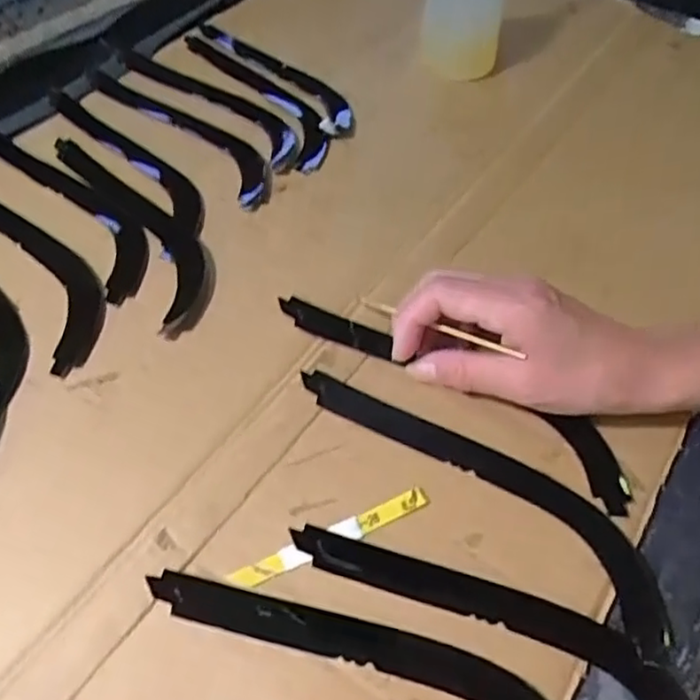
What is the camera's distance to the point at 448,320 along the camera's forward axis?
13.14 inches

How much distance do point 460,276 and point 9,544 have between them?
24.6 centimetres

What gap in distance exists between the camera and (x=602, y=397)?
32.1 centimetres

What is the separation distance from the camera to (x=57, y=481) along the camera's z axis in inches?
12.54

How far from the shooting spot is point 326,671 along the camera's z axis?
0.274m

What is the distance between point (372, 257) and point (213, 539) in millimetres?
216

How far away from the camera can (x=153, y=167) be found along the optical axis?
46.0 cm

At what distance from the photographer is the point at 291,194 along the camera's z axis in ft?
1.487

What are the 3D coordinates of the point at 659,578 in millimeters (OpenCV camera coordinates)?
(148, 109, 316)

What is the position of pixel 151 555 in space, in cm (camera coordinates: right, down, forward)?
(-8.8, 9.1, 29.4)

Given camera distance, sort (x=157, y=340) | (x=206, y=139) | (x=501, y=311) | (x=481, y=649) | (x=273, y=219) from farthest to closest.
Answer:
(x=206, y=139), (x=273, y=219), (x=157, y=340), (x=501, y=311), (x=481, y=649)

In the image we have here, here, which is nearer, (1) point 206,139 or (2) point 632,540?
(2) point 632,540

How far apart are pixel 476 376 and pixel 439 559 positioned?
3.66 inches

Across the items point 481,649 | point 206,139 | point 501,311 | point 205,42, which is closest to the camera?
point 481,649

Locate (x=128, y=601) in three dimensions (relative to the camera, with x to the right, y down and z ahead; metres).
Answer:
(-0.095, 0.108, 0.283)

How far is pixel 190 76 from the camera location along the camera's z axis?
55.7cm

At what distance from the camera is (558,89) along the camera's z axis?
537 millimetres

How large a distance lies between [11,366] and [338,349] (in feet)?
0.581

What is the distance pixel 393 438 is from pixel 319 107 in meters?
0.305

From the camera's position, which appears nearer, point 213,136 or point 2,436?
point 2,436

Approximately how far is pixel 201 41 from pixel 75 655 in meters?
0.509

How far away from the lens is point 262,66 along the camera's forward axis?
557 millimetres

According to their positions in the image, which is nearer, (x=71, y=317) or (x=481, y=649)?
(x=481, y=649)
